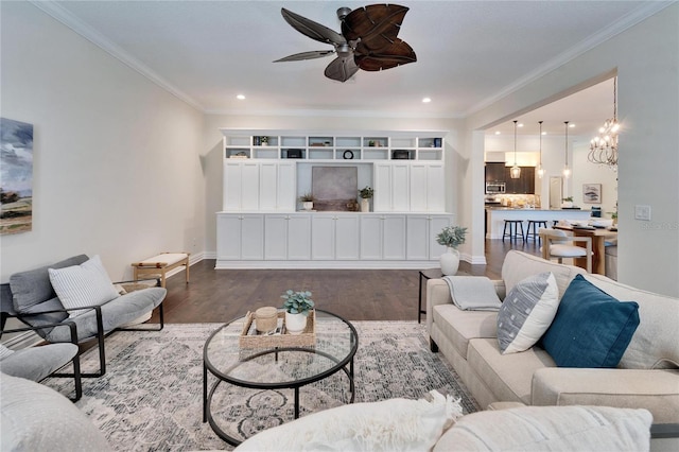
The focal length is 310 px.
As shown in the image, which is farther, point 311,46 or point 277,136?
point 277,136

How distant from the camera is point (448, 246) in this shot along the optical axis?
2979 millimetres

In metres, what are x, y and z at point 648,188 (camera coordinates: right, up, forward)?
(2.70, 0.33, 2.71)

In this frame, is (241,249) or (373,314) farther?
(241,249)

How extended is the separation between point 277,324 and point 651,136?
3.46m

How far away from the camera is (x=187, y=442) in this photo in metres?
1.63

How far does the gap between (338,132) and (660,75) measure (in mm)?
4416

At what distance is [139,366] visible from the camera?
2352 mm

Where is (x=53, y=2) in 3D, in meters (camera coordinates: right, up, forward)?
(-2.55, 1.99, 2.78)

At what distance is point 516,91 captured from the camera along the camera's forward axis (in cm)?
467

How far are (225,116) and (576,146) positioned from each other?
10378mm

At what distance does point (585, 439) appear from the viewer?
0.59 metres

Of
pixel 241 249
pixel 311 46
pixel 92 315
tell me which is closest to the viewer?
pixel 92 315

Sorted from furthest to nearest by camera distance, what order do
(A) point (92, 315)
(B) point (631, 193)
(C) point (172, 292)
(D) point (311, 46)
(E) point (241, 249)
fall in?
(E) point (241, 249) → (C) point (172, 292) → (D) point (311, 46) → (B) point (631, 193) → (A) point (92, 315)

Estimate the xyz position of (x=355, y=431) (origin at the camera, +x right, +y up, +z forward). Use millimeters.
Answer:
(31, -390, 592)

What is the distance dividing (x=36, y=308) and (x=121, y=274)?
5.36ft

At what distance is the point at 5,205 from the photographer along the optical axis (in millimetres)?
2443

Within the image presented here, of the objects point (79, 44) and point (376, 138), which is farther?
point (376, 138)

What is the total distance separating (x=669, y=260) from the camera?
100 inches

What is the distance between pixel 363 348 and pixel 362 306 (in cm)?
111

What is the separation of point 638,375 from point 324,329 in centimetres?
157

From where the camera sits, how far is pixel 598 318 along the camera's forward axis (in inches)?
51.8

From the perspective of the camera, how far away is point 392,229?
5855 millimetres
